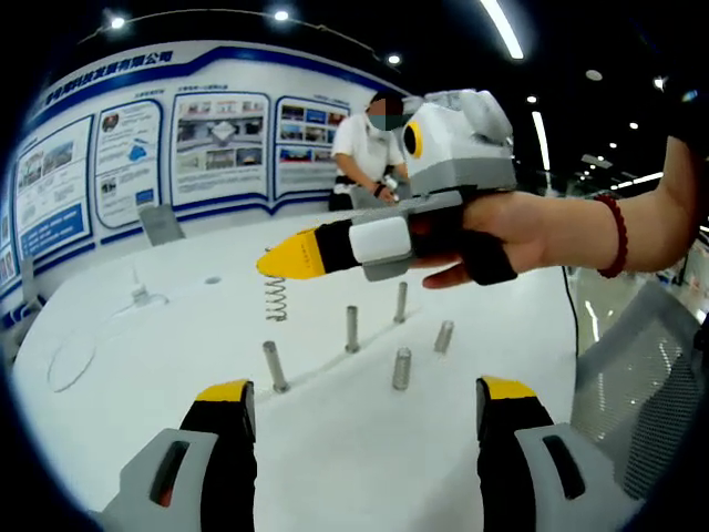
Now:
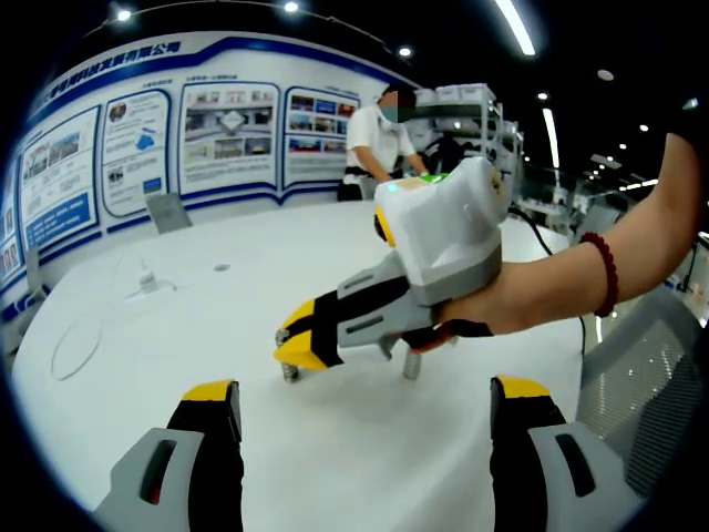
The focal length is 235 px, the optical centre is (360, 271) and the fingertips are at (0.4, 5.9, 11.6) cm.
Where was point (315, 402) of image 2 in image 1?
[307, 410]
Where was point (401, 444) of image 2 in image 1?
[395, 451]
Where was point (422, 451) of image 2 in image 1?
[419, 457]
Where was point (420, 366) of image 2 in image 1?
[409, 375]
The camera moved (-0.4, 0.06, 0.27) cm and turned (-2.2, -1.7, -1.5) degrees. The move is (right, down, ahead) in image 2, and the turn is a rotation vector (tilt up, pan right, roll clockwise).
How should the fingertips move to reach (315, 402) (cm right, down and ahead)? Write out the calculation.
Match in image 1: (307, 410)
Lens distortion: too large to triangulate
Estimated depth ≈ 18.5 cm
Right of the camera ≈ -4.1 cm
Down from the camera ≈ 11.8 cm
Offset = (right, down, depth) - fingertips = (-4.1, 11.8, 18.5) - (0.4, 5.9, 11.6) = (-4.5, 5.9, 6.9) cm
Would the fingertips close on that exact spot? no
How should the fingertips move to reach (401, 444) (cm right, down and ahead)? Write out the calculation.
Match in image 1: (395, 451)
Lens distortion: too large to triangulate
Estimated depth ≈ 14.7 cm
Right of the camera ≈ 3.2 cm
Down from the camera ≈ 13.7 cm
Offset = (right, down, depth) - fingertips = (3.2, 13.7, 14.7) - (0.4, 5.9, 11.6) = (2.8, 7.8, 3.1) cm
Would the fingertips close on that exact spot? no
